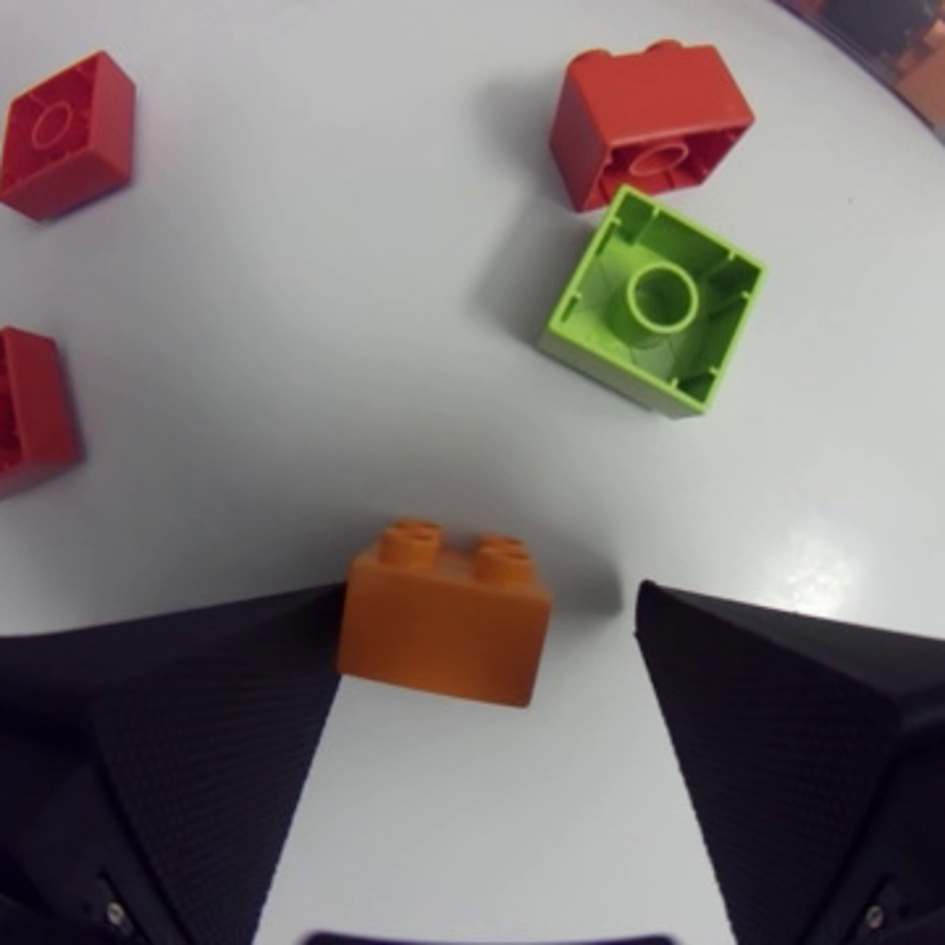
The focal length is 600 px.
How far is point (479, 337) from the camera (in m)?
0.120
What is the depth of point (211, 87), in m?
0.119
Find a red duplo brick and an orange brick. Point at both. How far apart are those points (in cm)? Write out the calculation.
Red duplo brick: pixel (652, 119), depth ≈ 9.1 cm
Orange brick: pixel (450, 607), depth ≈ 8.8 cm
Offset in the image plane ≈ 8.8 cm
Depth offset = 9.1 - 8.8 = 0.3 cm
Distance = √(offset in the image plane² + depth offset²) = √(8.8² + 0.3²) = 8.8 cm
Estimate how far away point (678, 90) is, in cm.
9.1
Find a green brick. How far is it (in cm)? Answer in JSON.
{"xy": [665, 350], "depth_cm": 11.3}
